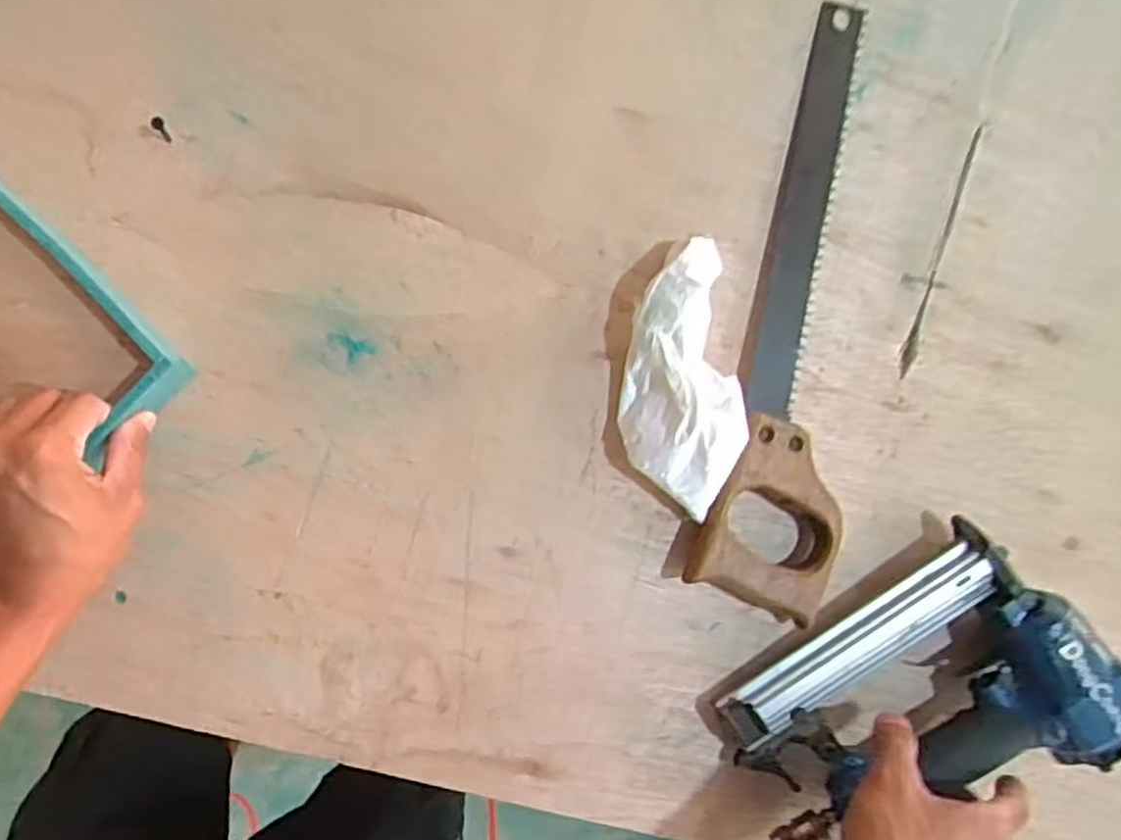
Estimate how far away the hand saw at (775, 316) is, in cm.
49.4
